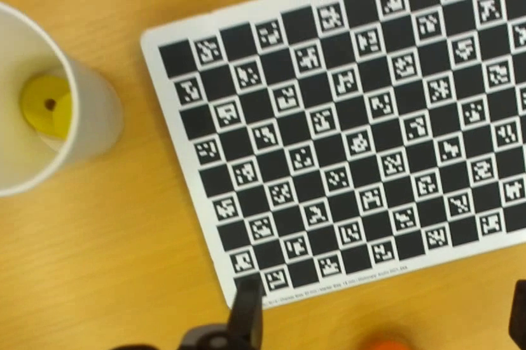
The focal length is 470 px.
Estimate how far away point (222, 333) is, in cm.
11.7
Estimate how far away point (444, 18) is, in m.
0.297
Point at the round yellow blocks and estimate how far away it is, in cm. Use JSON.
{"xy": [37, 108], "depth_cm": 29.7}
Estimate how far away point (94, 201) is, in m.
0.332
